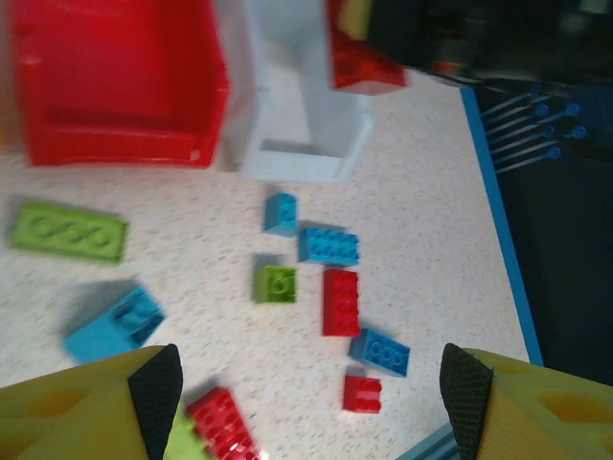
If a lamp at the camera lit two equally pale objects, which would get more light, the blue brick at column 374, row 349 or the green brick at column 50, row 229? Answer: The green brick
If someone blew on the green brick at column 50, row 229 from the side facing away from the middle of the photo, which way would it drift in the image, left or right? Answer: Right
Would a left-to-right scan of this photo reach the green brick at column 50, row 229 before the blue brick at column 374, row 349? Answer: Yes
